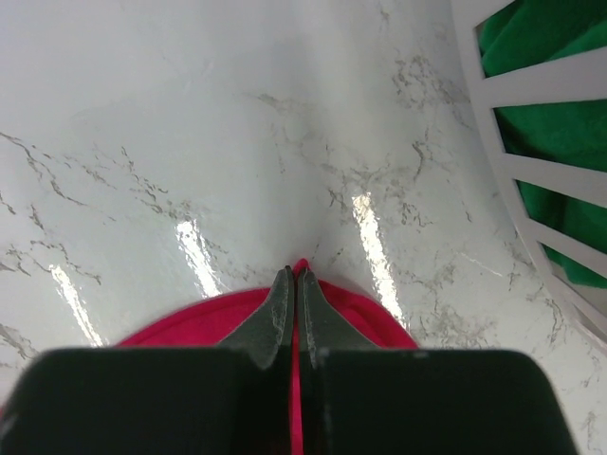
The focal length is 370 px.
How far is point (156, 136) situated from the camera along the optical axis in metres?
0.139

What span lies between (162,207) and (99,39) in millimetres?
63

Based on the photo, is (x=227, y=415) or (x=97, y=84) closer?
(x=227, y=415)

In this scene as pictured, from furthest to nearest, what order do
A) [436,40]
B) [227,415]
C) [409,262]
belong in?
1. [409,262]
2. [436,40]
3. [227,415]

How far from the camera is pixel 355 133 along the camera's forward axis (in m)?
0.138

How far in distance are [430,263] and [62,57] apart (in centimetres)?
15.9

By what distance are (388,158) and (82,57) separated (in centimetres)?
11.7

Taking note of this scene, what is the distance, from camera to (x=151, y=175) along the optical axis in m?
0.143

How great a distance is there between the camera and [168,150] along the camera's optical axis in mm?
140

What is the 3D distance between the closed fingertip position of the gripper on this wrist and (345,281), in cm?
2.0

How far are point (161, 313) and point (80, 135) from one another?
0.255 ft

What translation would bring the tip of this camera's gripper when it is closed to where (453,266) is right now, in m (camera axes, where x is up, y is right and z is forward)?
(0.005, 0.064, 0.002)

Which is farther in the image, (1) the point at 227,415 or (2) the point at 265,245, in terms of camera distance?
(2) the point at 265,245

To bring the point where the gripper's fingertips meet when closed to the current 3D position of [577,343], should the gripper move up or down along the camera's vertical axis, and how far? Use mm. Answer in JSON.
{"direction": "down", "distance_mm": 30}

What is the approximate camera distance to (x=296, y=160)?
0.141m

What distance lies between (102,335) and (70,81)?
104 mm

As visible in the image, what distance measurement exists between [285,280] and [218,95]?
71mm

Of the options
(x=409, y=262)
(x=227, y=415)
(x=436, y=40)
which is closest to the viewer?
(x=227, y=415)

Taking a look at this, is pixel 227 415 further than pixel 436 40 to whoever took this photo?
No

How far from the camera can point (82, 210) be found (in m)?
0.146

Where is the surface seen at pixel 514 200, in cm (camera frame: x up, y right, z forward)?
(1.0, 7.7, 13.4)

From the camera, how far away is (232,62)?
13.2 cm

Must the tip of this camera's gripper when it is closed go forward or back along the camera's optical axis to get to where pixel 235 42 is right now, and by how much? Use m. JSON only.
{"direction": "back", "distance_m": 0.019}

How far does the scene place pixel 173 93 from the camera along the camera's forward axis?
0.135m

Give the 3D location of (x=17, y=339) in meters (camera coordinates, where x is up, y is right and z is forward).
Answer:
(-0.049, -0.125, 0.161)

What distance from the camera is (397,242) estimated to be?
0.488 ft

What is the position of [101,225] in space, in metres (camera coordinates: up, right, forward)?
(0.001, -0.080, 0.148)
